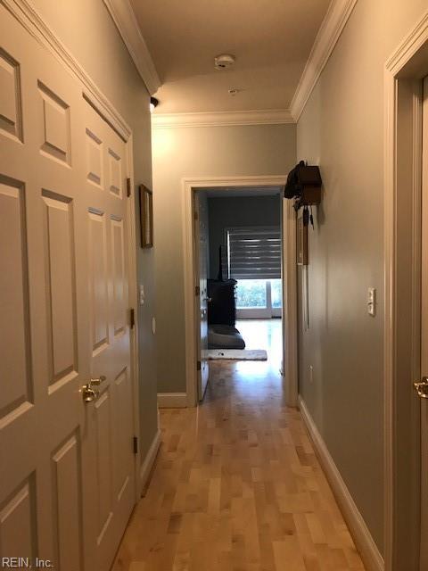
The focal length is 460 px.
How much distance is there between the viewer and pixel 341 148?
2.37 m

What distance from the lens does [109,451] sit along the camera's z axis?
6.63 feet

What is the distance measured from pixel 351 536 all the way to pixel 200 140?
317 centimetres

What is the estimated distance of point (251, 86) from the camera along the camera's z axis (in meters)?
3.34

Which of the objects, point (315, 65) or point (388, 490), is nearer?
point (388, 490)

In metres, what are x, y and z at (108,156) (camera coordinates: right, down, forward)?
(-0.48, -0.59, 2.09)

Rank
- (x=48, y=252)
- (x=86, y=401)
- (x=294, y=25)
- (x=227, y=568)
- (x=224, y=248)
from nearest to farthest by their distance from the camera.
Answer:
(x=48, y=252) < (x=86, y=401) < (x=227, y=568) < (x=294, y=25) < (x=224, y=248)

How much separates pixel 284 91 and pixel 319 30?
937 mm

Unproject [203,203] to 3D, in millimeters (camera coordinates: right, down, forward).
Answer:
(-135, -1075, 6035)

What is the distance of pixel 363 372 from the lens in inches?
79.7

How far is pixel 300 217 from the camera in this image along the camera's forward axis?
3777 millimetres

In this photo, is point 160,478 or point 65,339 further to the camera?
point 160,478

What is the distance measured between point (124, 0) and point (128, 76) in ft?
1.40

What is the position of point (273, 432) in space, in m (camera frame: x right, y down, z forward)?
(0.46, 1.14, 3.57)

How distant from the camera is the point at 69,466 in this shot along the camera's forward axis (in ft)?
4.94

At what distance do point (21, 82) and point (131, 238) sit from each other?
1347 mm

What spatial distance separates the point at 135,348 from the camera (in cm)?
257

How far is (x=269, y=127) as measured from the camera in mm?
3996

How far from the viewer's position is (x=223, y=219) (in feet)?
30.2

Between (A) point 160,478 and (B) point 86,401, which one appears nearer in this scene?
(B) point 86,401

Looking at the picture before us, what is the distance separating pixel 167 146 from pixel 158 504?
2843mm

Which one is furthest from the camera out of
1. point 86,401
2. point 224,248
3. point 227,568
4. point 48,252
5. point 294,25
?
point 224,248

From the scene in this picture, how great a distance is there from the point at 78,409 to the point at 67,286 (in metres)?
0.43
